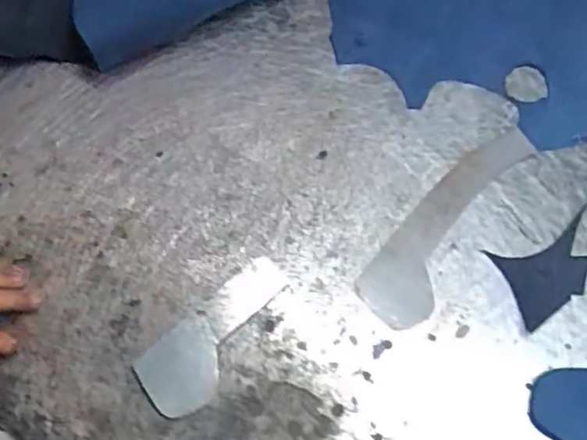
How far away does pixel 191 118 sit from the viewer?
0.60 metres

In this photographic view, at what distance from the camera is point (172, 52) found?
2.066ft

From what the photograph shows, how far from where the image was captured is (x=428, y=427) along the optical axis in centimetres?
47.7

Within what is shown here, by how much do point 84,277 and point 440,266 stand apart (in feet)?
1.01

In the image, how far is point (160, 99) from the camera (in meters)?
0.61

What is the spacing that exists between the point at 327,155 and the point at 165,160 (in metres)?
0.15

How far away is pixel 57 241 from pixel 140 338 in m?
0.12

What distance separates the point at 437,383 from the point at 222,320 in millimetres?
180

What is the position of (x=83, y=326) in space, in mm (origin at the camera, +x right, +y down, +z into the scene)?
(-174, 88, 511)

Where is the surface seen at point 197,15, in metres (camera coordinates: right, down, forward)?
(-0.100, -0.213, 0.643)

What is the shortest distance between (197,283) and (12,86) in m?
0.28

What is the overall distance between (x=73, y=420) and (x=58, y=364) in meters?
0.05

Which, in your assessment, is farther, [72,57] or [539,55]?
[539,55]

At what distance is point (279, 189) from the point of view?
0.56 m

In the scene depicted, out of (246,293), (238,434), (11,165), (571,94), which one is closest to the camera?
(238,434)

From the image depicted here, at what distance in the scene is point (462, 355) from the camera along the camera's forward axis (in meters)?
0.50

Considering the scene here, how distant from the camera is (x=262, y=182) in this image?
567 mm

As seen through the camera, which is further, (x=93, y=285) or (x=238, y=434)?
(x=93, y=285)

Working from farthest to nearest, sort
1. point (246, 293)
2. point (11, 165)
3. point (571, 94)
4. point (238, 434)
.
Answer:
point (571, 94) → point (11, 165) → point (246, 293) → point (238, 434)

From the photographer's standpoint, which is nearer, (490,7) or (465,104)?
(465,104)

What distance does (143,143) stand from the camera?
588 millimetres

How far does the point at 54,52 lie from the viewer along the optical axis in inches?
24.30

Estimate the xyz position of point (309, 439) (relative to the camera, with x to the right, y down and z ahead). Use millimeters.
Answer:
(12, 168, 472)
